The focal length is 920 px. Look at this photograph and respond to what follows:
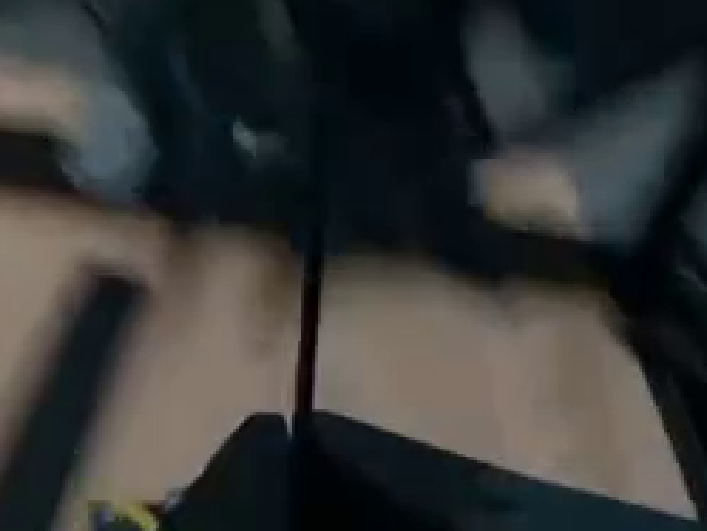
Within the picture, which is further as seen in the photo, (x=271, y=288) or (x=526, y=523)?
(x=271, y=288)

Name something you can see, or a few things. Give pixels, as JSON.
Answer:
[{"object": "cables", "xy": [308, 313]}]

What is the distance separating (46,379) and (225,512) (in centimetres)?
48.5

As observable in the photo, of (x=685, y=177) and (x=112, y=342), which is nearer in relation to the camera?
(x=112, y=342)

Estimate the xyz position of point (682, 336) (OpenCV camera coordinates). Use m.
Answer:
(0.253, 0.056, 0.762)

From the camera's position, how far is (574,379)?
2.167 feet

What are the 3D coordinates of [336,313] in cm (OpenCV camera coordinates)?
(-1.4, 3.4, 64.8)

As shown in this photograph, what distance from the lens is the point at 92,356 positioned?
55.0 centimetres

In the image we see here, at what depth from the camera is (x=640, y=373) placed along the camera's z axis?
685 millimetres

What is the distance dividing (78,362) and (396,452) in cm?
48.3

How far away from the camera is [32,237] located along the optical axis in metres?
0.626

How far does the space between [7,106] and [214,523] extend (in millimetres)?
716

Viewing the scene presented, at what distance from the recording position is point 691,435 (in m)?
0.649

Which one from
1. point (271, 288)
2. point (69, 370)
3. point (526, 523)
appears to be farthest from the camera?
point (271, 288)

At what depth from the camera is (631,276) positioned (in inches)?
29.10

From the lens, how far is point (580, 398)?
25.44 inches

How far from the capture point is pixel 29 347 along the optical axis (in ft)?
1.791

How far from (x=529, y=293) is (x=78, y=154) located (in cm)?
35.9
